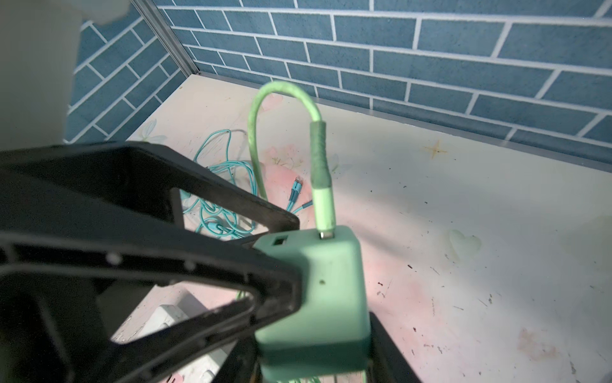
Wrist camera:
[request] Which is closer to the camera if you compare pixel [388, 128] and pixel [511, 296]?
[reply] pixel [511, 296]
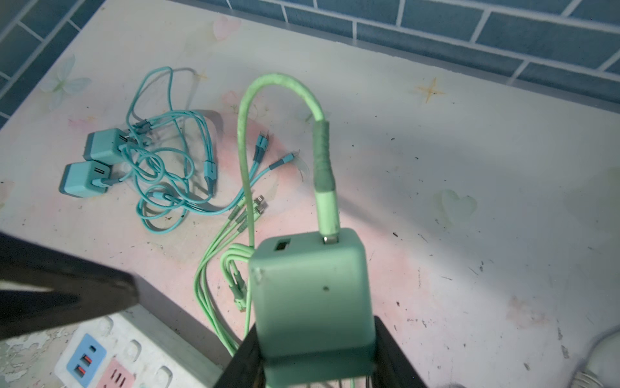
[request] Which is closer to the camera if you compare pixel [217, 267] and pixel [106, 217]?
[reply] pixel [217, 267]
